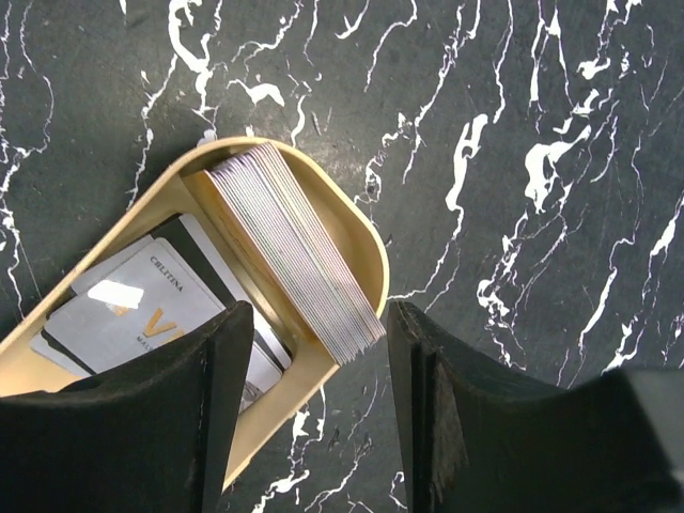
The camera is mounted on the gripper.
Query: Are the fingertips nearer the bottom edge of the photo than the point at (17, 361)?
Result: Nope
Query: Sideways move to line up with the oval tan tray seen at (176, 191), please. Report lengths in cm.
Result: 6.0 left
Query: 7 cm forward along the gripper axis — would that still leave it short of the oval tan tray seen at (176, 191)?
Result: Nope
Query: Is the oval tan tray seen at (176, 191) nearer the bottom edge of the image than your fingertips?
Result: Nope
